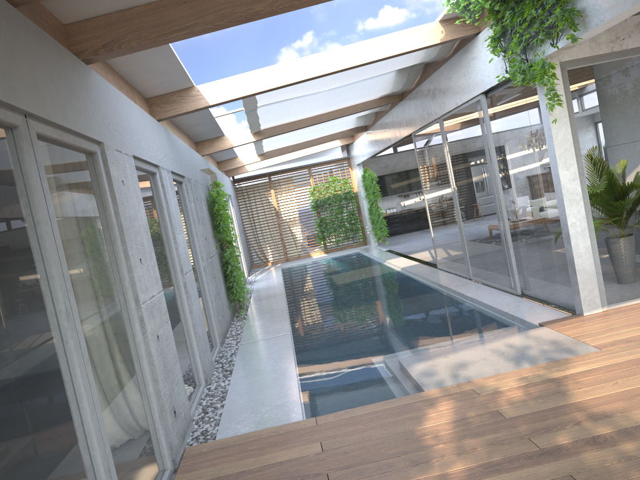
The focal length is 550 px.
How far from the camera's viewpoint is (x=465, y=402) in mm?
4271

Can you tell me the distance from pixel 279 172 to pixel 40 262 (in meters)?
16.4

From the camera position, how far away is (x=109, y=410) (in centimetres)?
323

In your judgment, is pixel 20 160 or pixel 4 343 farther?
pixel 20 160

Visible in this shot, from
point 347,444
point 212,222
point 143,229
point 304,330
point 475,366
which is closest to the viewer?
point 347,444

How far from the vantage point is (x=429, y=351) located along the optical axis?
6024 millimetres

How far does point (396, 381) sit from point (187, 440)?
1.99m

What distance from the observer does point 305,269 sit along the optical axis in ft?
53.6

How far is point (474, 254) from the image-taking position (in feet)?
29.1

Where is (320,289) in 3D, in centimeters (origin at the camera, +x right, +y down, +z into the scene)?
(2, 106, 1195)

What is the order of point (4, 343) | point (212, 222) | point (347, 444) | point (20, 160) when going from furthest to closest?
1. point (212, 222)
2. point (347, 444)
3. point (20, 160)
4. point (4, 343)

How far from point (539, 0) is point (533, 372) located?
3375mm

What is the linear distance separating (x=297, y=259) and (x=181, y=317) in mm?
13337

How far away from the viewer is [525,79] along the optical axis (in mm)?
5693

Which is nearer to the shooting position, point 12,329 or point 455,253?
point 12,329

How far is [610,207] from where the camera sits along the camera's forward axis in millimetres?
5893

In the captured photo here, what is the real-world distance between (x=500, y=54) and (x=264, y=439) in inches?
190

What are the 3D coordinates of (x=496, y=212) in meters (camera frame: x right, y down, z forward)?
(2.43, -0.37, 7.61)

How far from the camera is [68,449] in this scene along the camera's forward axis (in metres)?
2.61

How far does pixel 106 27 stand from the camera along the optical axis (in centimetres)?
404

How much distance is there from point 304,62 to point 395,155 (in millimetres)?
14552

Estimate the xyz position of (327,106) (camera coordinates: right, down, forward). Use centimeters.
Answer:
(14, -240, 996)
